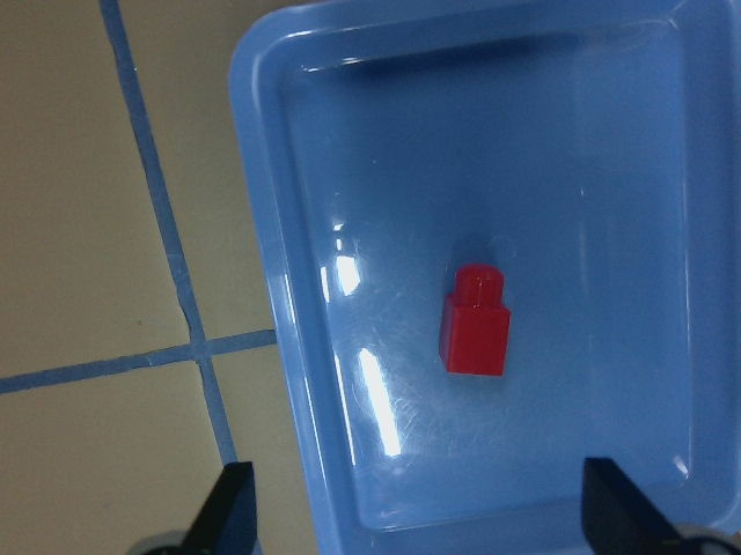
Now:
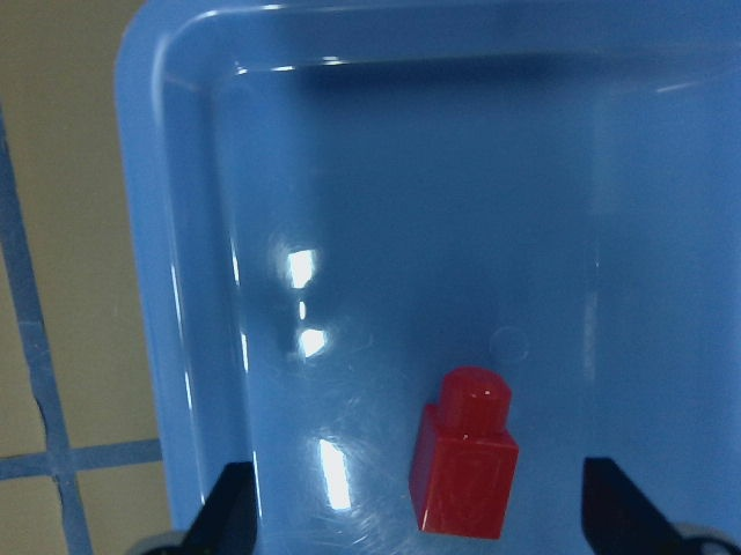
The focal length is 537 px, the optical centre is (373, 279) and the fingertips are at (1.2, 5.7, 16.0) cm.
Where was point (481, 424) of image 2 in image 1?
[483, 298]
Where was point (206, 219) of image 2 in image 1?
[288, 176]
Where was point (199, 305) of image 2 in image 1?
[292, 237]
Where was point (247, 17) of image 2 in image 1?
[311, 36]
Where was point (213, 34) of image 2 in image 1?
[288, 49]
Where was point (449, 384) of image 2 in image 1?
[460, 275]
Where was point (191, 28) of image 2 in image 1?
[274, 47]
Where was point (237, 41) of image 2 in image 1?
[303, 52]
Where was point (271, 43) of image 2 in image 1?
[325, 51]
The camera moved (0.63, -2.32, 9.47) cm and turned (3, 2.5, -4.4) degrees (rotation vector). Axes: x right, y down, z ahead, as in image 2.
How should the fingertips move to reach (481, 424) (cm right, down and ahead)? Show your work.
In image 1: (483, 298)
Lens distortion: small
With the camera's turn undone = (483, 298) rotated by (-3, -2.5, 4.4) degrees = (456, 333)
Shift in y = 333 - 424 = -91 px
Pixels from centre = 333 - 279 = 54 px
Depth = (focal length * move down - pixels from centre * move ahead) / shift = (537 * (-2.32) - 54 * 9.47) / (-91) = (-1245.84 - 511.38) / (-91) = -1757.22 / (-91) = 19.3 cm
Right of the camera = (x - centre x) * depth / focal length = (481 - 373) * 19.3 / 537 = 3.9 cm
Down from the camera = (y - centre y) * depth / focal length = (424 - 279) * 19.3 / 537 = 5.2 cm
Offset = (right, down, depth) - fingertips = (3.9, 5.2, 19.3) - (1.2, 5.7, 16.0) = (2.7, -0.5, 3.3) cm
Would closing now pinch that exact spot? no
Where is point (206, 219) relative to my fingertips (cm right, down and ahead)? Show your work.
In image 1: (288, 176)
Lens distortion: small
With the camera's turn undone = (288, 176) rotated by (-3, -2.5, 4.4) degrees = (272, 197)
Shift in x = 272 - 206 = 66 px
Pixels from centre = 272 - 373 = -101 px
Depth = (focal length * move right - pixels from centre * move ahead) / shift = (537 * 0.63 - (-101) * 9.47) / 66 = (338.31 - (-956.47)) / 66 = 1294.78 / 66 = 19.6 cm
Right of the camera = (x - centre x) * depth / focal length = (206 - 373) * 19.6 / 537 = -6.1 cm
Down from the camera = (y - centre y) * depth / focal length = (219 - 279) * 19.6 / 537 = -2.2 cm
Offset = (right, down, depth) - fingertips = (-6.1, -2.2, 19.6) - (1.2, 5.7, 16.0) = (-7.3, -7.9, 3.6) cm
Would closing now pinch that exact spot? no
